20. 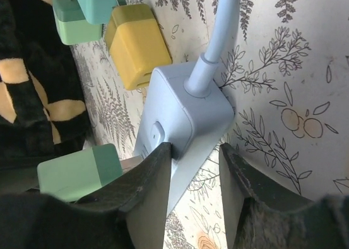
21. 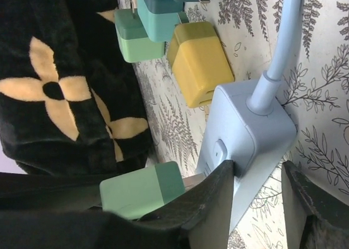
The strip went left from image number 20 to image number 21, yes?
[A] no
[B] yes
A
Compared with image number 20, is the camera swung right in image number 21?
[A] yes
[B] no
B
